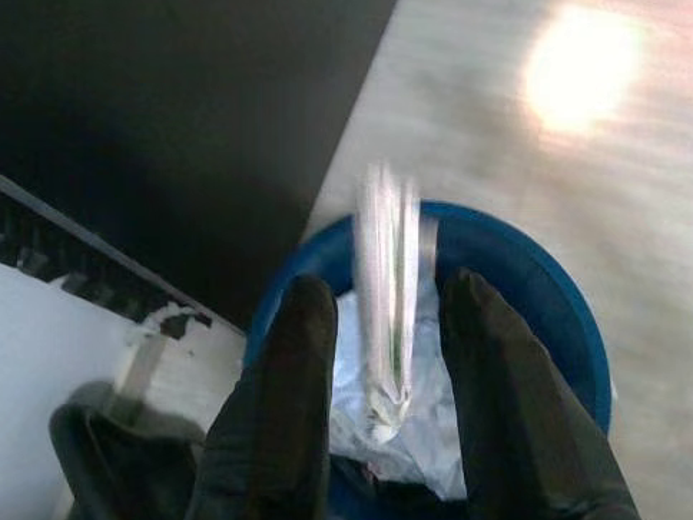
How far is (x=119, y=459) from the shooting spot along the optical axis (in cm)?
56.3

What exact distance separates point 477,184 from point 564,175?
116mm

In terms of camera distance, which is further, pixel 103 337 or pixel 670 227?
pixel 670 227

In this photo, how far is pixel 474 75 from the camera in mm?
847

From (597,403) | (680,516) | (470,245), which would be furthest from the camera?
(680,516)

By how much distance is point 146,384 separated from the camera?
72.9 cm

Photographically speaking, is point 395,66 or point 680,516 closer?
point 680,516

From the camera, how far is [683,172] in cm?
77.2

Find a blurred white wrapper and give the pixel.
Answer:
(385, 301)

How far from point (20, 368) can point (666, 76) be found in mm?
873

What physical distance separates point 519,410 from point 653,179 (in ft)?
2.655

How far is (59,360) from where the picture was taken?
56.8 cm

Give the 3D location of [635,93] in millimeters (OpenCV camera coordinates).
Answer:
(401, -231, 815)

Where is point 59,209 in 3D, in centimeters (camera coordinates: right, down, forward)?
(-16.2, -2.8, 32.2)

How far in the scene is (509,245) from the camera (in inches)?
19.69

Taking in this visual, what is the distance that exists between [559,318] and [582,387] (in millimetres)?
58

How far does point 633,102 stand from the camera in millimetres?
811

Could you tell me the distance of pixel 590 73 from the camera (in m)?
0.830
